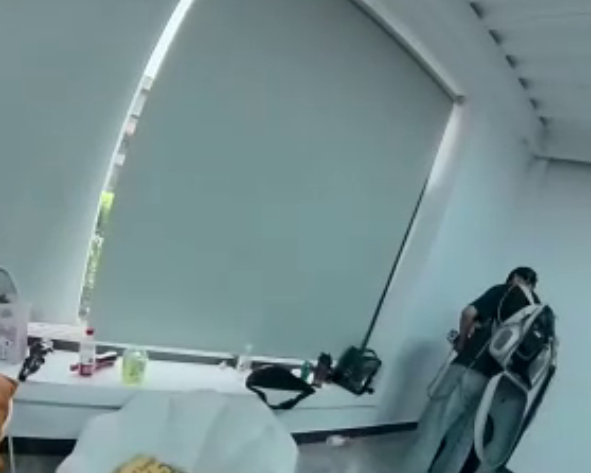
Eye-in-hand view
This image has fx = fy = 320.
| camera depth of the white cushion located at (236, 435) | 3.3ft. |
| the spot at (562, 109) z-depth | 6.6ft. |
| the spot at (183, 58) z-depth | 4.2ft. |
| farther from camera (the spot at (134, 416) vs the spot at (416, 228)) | The spot at (416, 228). |
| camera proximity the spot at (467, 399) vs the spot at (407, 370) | The spot at (467, 399). |
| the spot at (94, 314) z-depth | 4.0ft. |
